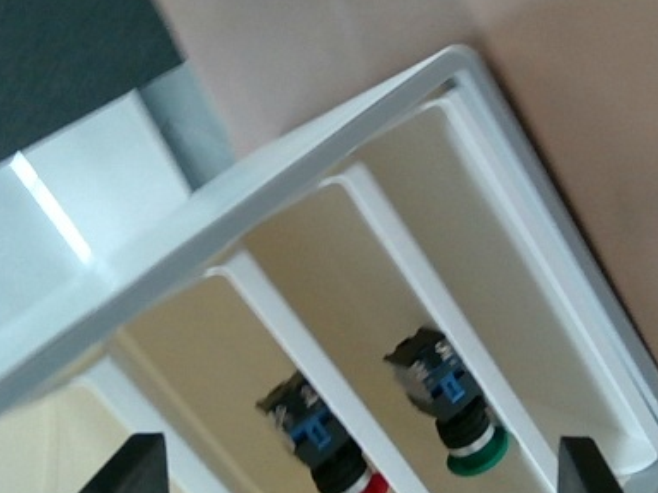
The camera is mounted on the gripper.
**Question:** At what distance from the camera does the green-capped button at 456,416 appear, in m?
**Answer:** 0.355 metres

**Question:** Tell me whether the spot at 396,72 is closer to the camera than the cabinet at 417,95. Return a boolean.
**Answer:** False

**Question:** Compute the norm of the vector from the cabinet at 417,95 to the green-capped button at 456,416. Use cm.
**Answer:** 17.2 centimetres

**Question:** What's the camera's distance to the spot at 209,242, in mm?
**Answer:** 277 millimetres

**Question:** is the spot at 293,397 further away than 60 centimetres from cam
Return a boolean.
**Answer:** False

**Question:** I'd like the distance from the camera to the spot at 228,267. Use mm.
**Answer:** 282 millimetres

